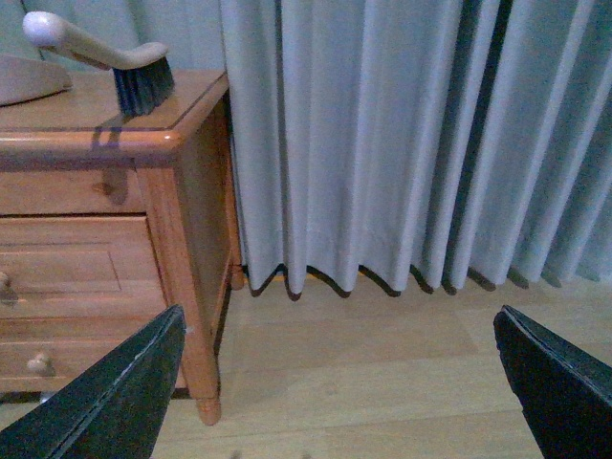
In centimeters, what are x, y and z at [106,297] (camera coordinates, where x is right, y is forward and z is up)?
(-24.7, 46.8, -7.9)

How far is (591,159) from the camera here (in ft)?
2.61

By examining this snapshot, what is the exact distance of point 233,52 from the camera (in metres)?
0.64

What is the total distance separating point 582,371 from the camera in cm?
7.7

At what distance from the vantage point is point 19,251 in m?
0.43

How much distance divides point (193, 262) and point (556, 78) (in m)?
0.68

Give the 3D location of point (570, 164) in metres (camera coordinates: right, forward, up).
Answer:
(0.529, 0.756, 0.138)

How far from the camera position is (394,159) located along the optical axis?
785 mm

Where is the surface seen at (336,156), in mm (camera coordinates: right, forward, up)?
(62, 784, 159)

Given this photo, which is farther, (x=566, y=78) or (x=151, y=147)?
(x=566, y=78)

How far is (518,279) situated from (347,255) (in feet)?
1.62

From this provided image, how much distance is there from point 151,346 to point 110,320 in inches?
18.03

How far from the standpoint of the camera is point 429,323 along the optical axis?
2.853ft

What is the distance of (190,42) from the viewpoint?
68.2 cm

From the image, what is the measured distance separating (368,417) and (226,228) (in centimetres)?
43.5

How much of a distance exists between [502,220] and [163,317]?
0.90 meters

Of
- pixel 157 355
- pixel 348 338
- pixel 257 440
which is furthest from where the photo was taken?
pixel 348 338

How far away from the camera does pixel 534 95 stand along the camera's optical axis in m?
0.71

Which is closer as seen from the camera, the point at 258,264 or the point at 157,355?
the point at 157,355

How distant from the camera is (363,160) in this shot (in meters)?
0.72

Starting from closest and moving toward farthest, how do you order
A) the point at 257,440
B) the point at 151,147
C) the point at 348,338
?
the point at 151,147, the point at 257,440, the point at 348,338

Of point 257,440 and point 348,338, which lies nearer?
point 257,440

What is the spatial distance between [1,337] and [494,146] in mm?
849
